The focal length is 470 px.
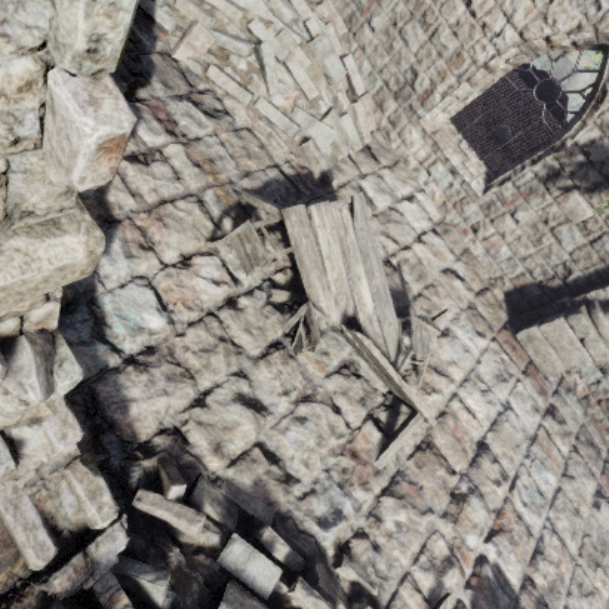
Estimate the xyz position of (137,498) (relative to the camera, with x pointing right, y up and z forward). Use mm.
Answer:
(-1696, -1921, 4769)

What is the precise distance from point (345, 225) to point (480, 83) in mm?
4653

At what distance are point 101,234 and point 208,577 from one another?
3819 millimetres

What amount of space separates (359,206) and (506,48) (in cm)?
446

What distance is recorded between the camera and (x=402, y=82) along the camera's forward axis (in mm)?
9993

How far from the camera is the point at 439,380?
842 centimetres

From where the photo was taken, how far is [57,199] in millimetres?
2100

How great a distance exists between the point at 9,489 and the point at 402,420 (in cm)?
539

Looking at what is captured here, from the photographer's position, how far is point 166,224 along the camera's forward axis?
6.35 meters

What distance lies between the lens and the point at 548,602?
25.9 ft

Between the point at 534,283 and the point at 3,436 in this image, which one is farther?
the point at 534,283

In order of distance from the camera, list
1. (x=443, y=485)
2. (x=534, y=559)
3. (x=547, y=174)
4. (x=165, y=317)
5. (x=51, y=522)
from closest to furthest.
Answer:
(x=51, y=522)
(x=165, y=317)
(x=443, y=485)
(x=534, y=559)
(x=547, y=174)

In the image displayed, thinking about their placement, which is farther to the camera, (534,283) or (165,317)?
(534,283)

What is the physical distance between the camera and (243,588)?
474 cm

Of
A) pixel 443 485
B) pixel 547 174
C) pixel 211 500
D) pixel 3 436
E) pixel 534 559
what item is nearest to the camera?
pixel 3 436

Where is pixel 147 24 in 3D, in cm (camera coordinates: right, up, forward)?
(-269, 479, 750)

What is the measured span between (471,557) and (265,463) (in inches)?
139

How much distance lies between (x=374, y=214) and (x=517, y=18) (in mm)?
4170

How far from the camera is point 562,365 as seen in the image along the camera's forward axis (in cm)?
993

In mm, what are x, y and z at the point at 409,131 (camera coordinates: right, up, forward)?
(2262, 3842, 10400)

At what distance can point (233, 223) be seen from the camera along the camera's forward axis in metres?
7.11

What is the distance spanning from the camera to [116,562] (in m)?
3.99

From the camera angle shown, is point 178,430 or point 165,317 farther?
point 165,317
